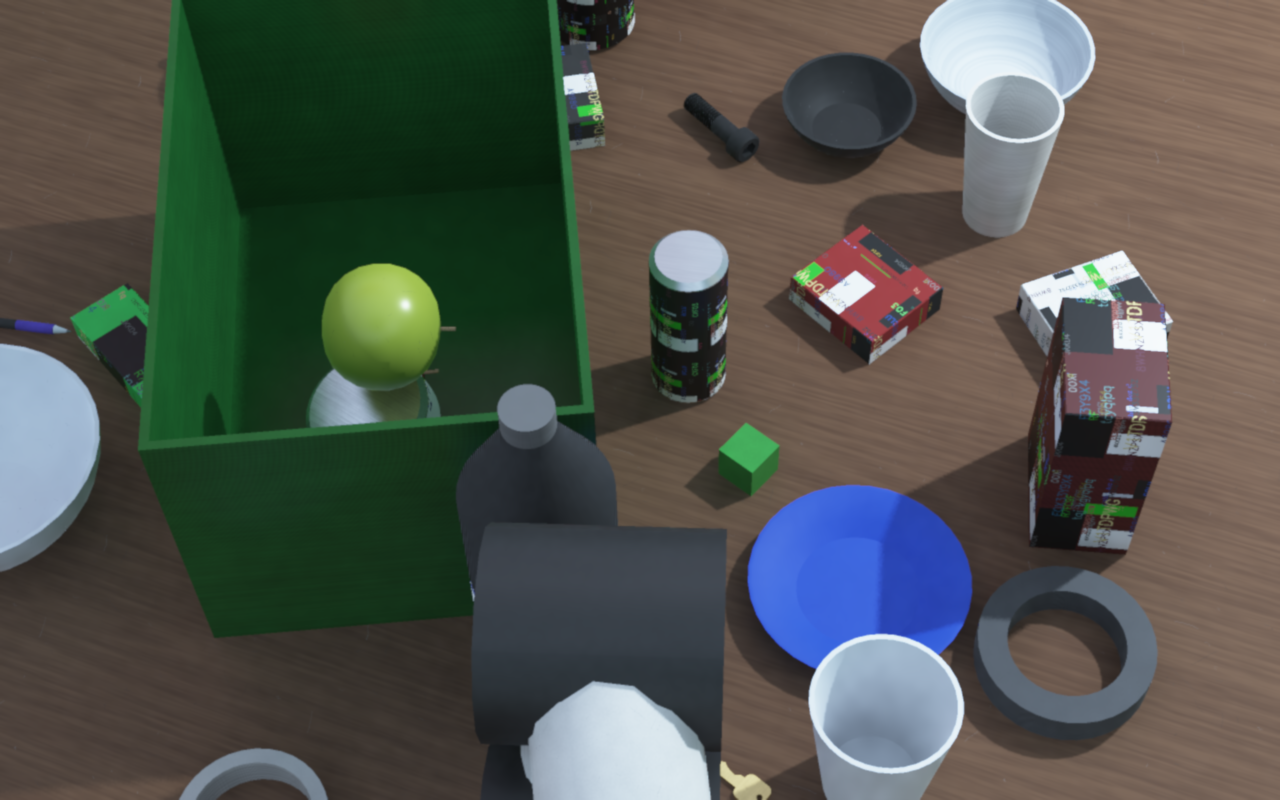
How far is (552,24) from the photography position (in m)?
1.302

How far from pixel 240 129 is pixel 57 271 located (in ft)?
0.599

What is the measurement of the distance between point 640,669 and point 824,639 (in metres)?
0.390

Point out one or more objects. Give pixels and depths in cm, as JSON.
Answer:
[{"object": "bowl", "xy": [849, 104], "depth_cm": 155.1}]

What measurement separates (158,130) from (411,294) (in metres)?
0.429

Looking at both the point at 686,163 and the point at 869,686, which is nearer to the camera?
the point at 869,686

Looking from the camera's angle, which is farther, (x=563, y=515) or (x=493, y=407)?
(x=493, y=407)

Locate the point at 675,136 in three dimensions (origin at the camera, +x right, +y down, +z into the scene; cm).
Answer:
(2.8, -20.8, 154.0)

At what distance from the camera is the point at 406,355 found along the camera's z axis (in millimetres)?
1228

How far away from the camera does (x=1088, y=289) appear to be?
1.404 m

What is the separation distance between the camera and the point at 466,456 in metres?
1.140

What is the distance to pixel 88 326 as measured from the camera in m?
1.409

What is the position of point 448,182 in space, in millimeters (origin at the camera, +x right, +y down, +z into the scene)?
(-147, -167, 1498)

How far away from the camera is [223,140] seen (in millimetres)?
1439

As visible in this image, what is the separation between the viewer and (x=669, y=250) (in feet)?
4.254

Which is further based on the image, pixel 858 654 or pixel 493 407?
pixel 493 407

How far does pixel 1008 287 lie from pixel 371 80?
0.491 meters

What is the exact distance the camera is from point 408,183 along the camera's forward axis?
58.84 inches
